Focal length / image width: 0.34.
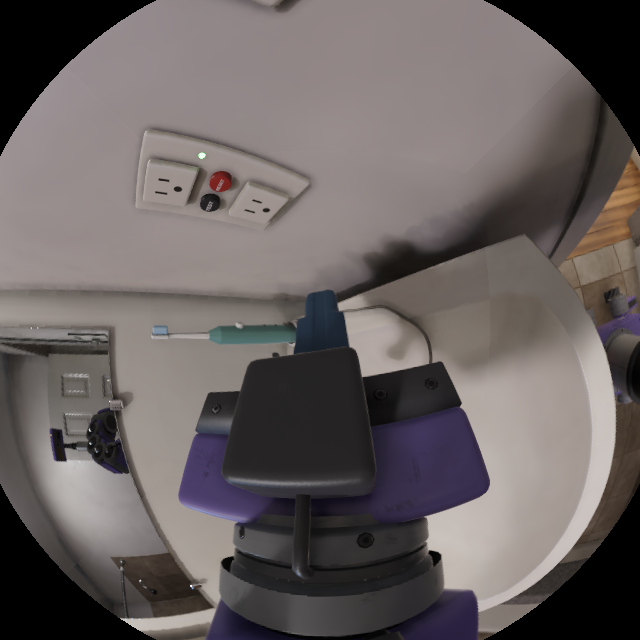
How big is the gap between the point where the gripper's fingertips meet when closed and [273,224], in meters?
0.103

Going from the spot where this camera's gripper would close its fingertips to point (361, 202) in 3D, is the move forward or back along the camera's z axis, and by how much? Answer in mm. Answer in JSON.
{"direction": "forward", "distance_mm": 19}

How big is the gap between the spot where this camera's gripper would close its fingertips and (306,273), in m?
0.184

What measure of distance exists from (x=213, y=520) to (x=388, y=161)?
1.772 ft

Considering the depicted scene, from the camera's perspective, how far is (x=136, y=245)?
160 mm

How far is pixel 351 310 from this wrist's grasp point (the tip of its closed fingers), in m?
0.153

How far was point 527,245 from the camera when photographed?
0.135m

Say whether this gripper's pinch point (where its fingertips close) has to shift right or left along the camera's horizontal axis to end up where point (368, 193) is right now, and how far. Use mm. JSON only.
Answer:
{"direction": "right", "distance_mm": 40}

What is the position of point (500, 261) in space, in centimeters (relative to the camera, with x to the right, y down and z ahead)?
(18.2, -5.9, 16.0)

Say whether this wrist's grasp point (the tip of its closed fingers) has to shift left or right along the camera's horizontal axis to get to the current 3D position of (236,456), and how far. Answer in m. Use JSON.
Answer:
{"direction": "left", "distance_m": 0.020}

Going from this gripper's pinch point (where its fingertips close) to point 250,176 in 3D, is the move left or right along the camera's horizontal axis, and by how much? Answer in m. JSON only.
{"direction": "left", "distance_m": 0.051}

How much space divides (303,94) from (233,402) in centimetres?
15.4

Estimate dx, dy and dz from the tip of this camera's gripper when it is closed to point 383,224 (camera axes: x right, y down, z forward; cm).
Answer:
(6.7, -9.6, 5.8)

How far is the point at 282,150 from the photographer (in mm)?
110

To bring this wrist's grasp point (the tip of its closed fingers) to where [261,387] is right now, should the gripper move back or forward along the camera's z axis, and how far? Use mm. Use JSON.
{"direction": "back", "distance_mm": 108}

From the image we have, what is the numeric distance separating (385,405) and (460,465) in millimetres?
30

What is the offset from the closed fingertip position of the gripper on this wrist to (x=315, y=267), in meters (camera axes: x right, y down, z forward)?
(-0.009, -0.068, 0.154)

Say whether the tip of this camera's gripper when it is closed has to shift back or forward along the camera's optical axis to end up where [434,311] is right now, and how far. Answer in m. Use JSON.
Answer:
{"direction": "forward", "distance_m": 0.061}

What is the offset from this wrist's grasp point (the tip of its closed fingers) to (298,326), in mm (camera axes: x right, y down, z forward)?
(-15, 13, -37)

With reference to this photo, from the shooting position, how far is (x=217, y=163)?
4.04 inches
